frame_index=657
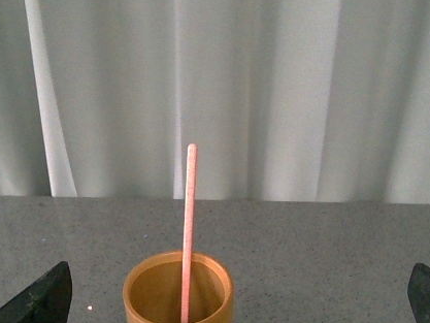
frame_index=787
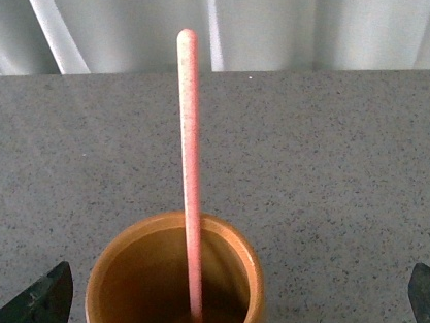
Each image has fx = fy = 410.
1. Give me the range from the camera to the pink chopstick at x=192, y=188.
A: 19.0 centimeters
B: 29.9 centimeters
A
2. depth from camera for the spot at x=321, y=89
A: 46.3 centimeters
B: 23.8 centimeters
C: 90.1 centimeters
A
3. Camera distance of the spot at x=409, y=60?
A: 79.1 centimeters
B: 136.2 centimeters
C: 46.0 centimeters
C
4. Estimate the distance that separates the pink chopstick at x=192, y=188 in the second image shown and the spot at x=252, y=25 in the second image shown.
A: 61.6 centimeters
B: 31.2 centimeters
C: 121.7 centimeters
B
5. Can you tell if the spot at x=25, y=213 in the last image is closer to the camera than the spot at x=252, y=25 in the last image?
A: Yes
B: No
A
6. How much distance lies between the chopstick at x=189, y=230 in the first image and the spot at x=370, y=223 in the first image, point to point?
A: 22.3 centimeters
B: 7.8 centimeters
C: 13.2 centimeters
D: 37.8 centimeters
D
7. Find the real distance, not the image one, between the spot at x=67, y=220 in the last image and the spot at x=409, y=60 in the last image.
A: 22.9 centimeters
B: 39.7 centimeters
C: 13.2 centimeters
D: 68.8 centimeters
B
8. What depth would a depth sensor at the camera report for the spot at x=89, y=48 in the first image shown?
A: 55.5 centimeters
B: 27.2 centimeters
A
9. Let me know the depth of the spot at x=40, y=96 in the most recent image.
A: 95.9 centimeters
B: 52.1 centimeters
B
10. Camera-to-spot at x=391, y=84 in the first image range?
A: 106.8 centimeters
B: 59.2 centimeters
B
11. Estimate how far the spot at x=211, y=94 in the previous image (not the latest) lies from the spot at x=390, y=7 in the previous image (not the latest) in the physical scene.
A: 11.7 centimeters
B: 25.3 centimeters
B
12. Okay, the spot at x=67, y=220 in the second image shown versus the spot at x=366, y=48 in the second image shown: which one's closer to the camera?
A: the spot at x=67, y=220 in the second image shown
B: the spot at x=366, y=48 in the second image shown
A
